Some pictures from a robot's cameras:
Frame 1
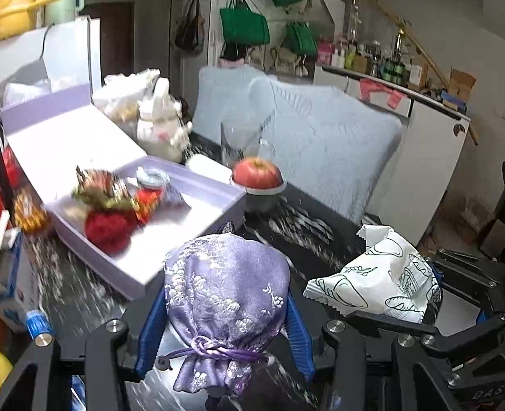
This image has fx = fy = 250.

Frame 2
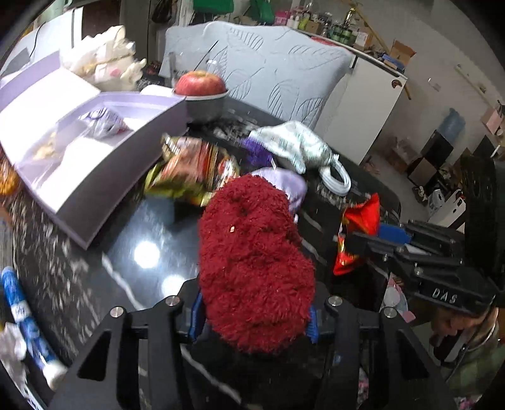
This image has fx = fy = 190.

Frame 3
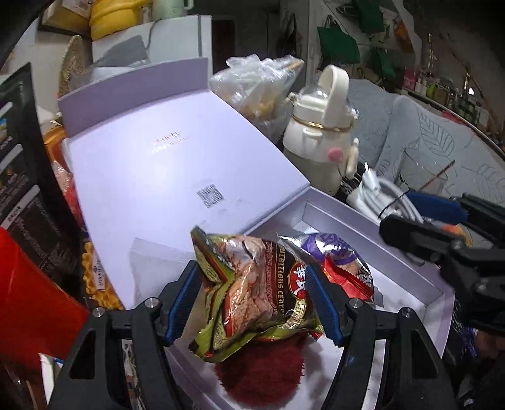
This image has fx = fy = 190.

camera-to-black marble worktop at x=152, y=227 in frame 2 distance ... 17.0 cm
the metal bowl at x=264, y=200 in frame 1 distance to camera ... 40.4 cm
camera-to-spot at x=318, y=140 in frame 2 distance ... 23.5 cm
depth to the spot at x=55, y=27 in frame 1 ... 57.0 cm
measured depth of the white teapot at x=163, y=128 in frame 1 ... 46.0 cm
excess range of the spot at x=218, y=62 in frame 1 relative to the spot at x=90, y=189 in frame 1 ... 156.7 cm
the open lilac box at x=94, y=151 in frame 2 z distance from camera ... 21.4 cm
